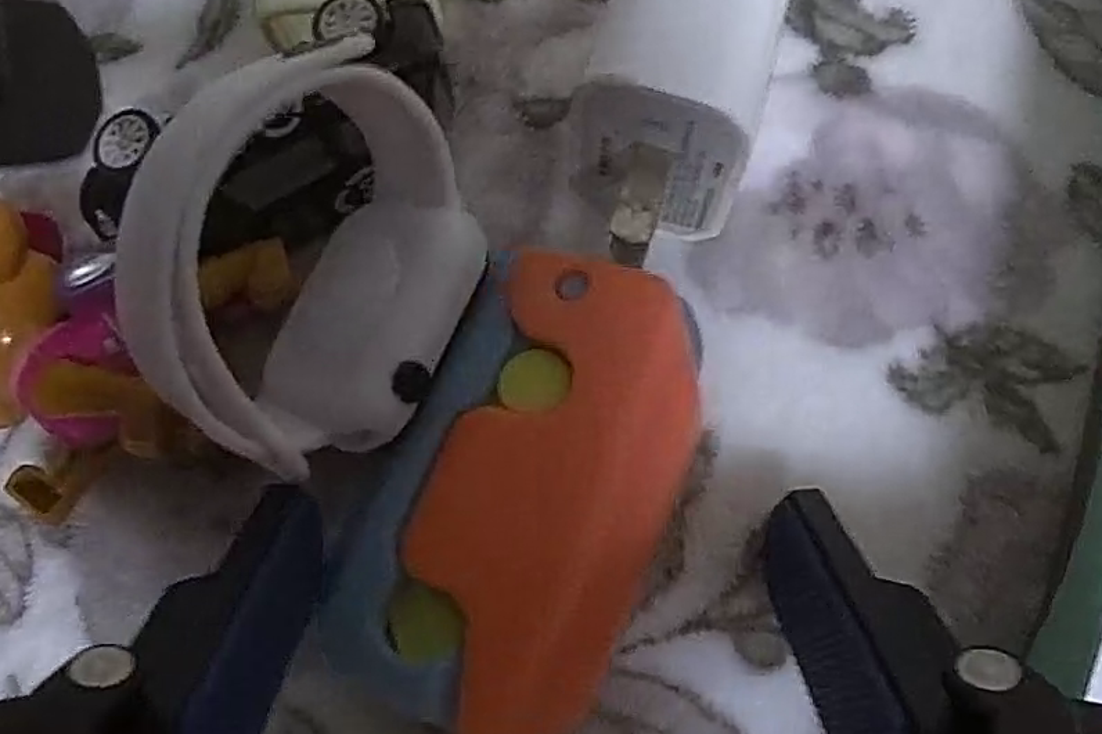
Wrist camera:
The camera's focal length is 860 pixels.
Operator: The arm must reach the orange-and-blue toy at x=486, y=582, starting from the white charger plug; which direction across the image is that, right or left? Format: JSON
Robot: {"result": "left"}
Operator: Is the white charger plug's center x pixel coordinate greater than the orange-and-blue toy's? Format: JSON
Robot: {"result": "yes"}
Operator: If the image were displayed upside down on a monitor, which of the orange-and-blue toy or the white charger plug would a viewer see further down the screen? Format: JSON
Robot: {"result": "the white charger plug"}
